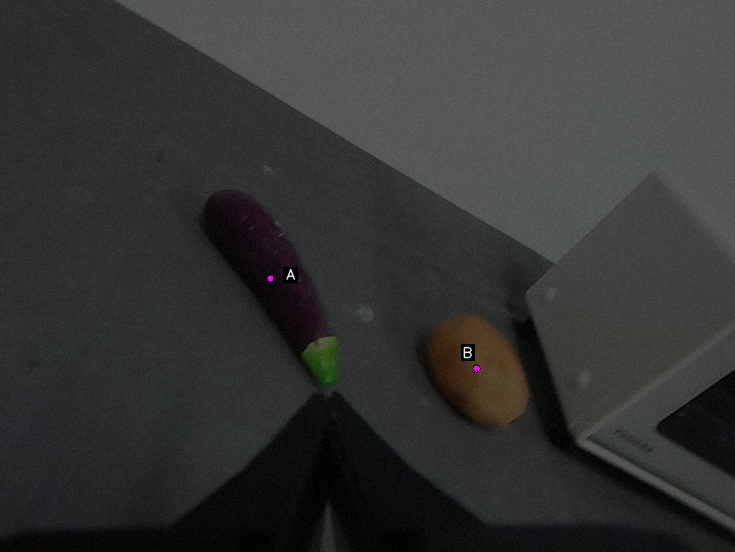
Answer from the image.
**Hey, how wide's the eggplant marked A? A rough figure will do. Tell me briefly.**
39mm

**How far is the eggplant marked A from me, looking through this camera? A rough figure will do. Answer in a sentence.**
It's 405mm away.

